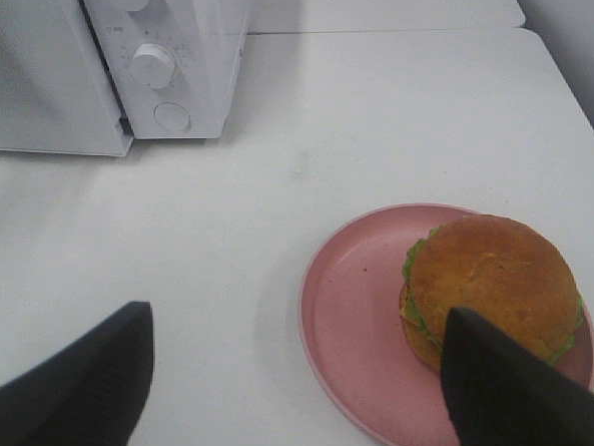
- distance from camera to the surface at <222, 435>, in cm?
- 33.5 centimeters.
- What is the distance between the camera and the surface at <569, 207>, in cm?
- 44.8 centimeters.
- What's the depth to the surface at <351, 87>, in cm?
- 58.9 centimeters.
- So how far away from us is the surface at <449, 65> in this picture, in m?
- 0.605 meters.
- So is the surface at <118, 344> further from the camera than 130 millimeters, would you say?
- No.
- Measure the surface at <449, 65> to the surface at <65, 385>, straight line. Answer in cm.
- 61.0 centimeters.
